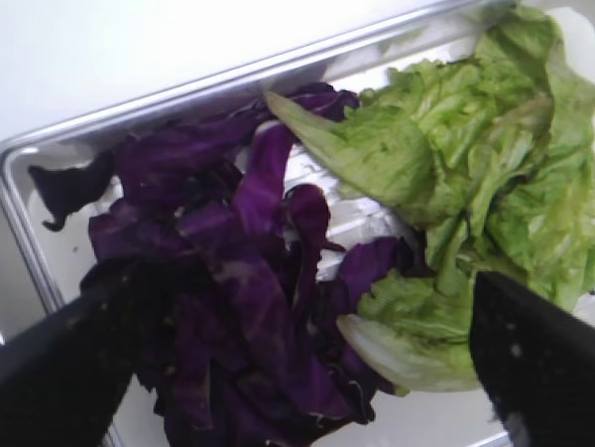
> To wedge a folded napkin into the gap between the dark purple cabbage at (232, 307) and the frilly lettuce at (481, 188), which side of the frilly lettuce at (481, 188) should it go against, from the camera's view: left or right? Answer in JSON.
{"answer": "left"}
> To keep the dark purple cabbage at (232, 307) from colliding with the frilly lettuce at (481, 188), which sideways direction in the image should it not be moved, right or left? Answer in JSON.
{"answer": "right"}
